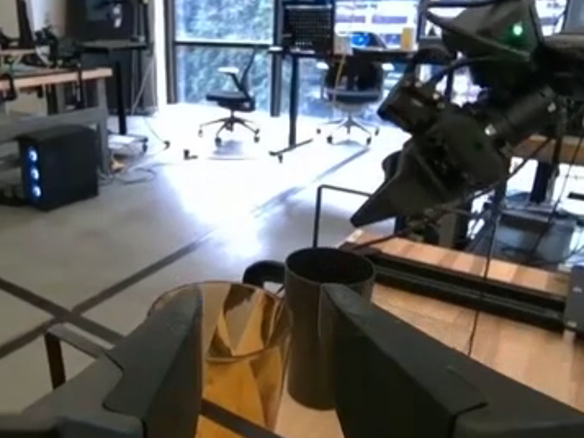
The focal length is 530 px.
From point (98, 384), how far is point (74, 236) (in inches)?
116.95

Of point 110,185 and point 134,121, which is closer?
point 110,185

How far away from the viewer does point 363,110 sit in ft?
16.33

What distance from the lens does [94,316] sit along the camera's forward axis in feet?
6.81

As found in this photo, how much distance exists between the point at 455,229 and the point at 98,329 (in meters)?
1.44

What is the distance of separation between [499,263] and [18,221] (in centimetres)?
281.8

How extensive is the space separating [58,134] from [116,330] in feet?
5.33

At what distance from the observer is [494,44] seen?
0.47m

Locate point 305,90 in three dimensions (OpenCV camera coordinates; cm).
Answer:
(10.2, -120.9, 506.7)

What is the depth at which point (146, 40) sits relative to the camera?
171.49 inches

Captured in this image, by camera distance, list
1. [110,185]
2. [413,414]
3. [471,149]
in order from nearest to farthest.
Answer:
[413,414] → [471,149] → [110,185]

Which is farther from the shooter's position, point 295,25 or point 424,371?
point 295,25

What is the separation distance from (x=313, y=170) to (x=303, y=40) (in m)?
1.03

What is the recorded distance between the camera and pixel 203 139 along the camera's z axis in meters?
4.90

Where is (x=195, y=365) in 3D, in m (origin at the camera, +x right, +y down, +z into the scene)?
(-0.017, 0.025, 0.090)

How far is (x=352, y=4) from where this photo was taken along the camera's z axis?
4791mm

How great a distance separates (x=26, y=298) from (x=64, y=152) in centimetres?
126.8

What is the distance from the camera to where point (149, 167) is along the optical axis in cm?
406.0

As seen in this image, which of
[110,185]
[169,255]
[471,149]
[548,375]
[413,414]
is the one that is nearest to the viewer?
[413,414]

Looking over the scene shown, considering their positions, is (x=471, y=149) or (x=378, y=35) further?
(x=378, y=35)

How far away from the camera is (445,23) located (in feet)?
1.62

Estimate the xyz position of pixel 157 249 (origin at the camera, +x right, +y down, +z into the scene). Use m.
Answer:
(-0.706, 0.158, 2.709)

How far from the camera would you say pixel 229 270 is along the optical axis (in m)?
2.55
